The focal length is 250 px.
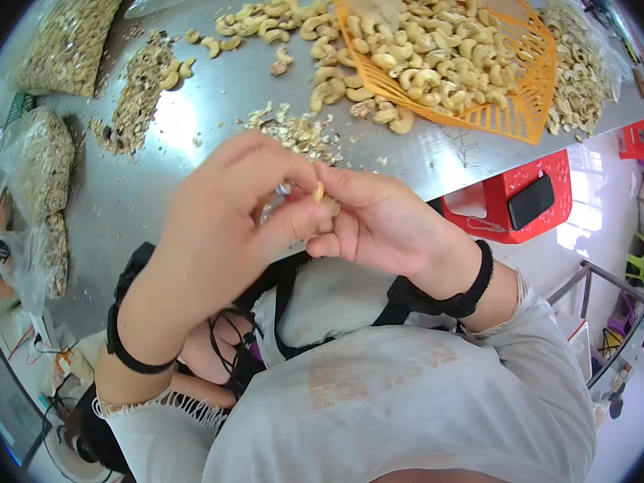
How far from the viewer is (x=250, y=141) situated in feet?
0.38

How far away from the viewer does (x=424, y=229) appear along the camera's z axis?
0.513ft

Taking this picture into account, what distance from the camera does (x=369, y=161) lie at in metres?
0.21

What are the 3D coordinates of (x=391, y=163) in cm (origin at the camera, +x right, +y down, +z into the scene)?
(6.4, -7.2, 21.5)

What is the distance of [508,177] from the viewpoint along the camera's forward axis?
41.2cm

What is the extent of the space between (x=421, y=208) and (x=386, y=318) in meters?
0.14

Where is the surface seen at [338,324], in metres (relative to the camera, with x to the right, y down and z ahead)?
(0.018, 0.090, 0.258)

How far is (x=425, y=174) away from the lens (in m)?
0.22

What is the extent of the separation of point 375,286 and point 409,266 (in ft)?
0.32

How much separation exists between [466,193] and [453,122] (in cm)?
95.4

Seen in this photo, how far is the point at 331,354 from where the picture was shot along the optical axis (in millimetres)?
209

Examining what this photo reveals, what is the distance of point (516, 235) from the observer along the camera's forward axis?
44.2cm

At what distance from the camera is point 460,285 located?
0.18 meters

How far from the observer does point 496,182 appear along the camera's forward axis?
43.3 centimetres

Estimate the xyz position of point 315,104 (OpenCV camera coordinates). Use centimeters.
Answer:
(-0.6, -12.2, 19.6)

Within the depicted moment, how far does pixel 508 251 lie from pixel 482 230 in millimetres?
743
